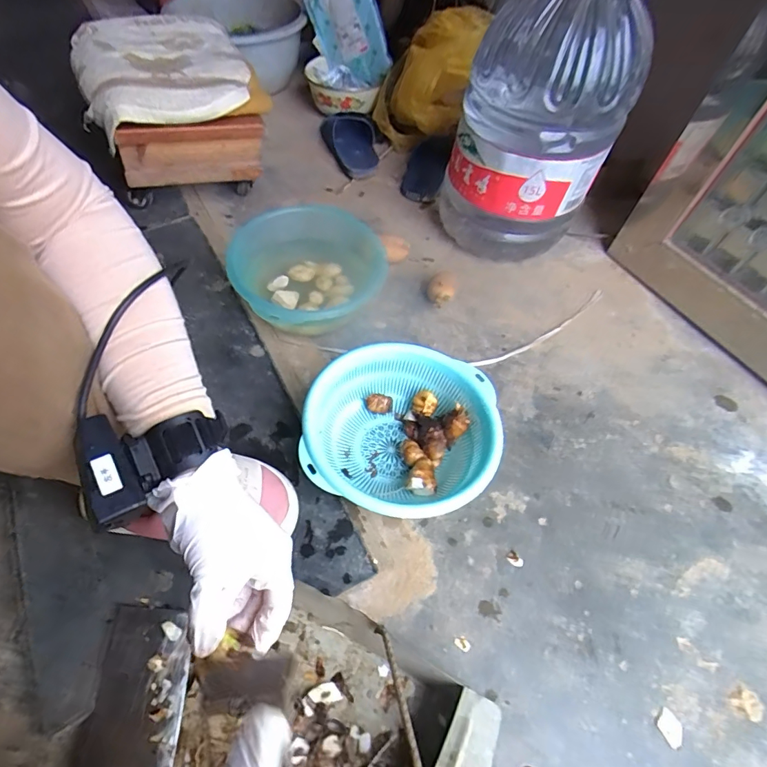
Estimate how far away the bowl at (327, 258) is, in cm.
71.2
